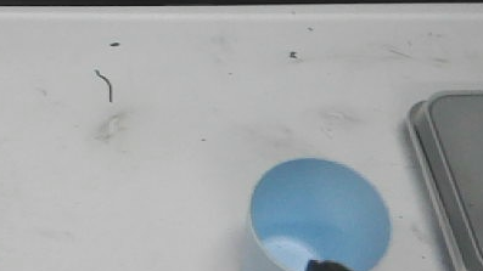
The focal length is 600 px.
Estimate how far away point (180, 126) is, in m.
0.443
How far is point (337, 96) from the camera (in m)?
0.467
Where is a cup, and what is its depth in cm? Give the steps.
Pixel: (314, 210)
Edge pixels: (240, 270), (372, 186)
Span in the image = √((372 − 240)² + (270 − 186)²) = 156 px
Actual span ≈ 9.0 cm
Depth = focal length × actual span / span in the image = 600 × 9.0 / 156 = 34.6 cm
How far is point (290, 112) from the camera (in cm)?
45.6
